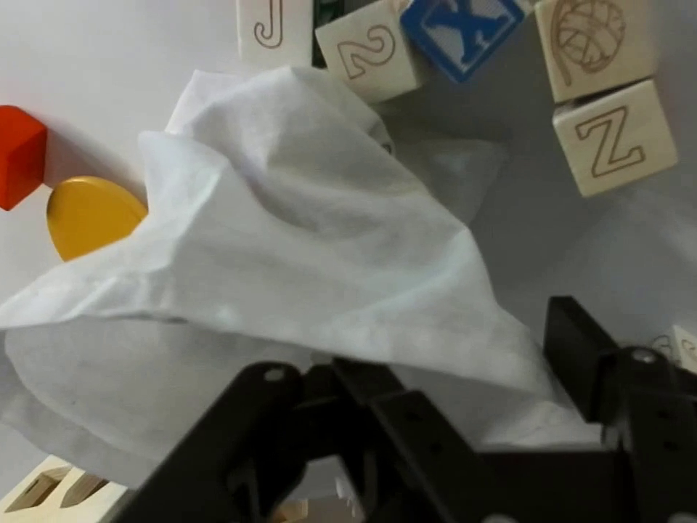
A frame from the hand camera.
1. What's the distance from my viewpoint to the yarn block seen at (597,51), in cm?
Approximately 15.6 cm.
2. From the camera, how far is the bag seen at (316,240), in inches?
Approximately 6.2 in.
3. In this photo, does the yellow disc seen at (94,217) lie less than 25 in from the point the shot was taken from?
Yep.
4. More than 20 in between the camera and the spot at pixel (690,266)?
Nope.
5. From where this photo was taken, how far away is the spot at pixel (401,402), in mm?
Approximately 100 mm.
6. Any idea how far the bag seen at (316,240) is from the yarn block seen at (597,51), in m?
Approximately 0.100 m.
